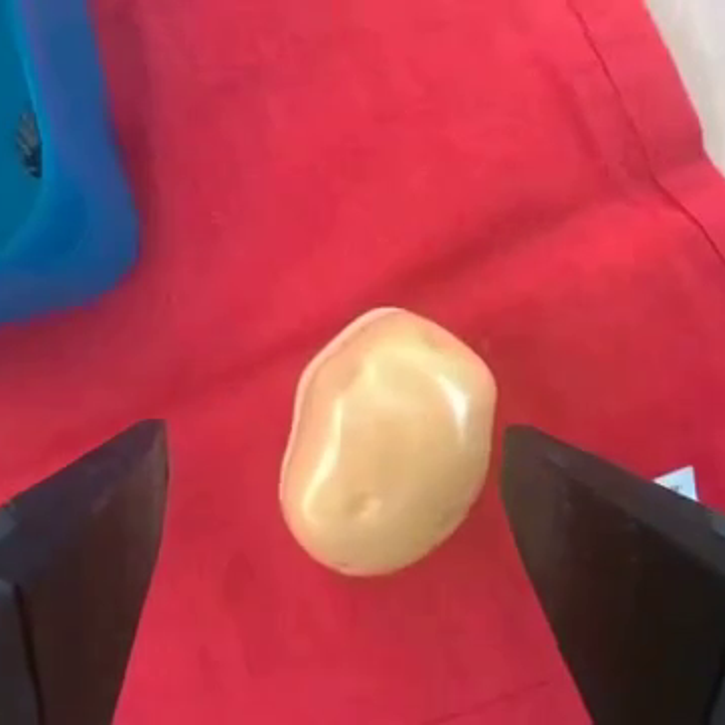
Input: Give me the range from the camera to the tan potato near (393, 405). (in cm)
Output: Around 13.5 cm.
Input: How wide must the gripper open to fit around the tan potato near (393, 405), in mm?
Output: It's about 42 mm across.
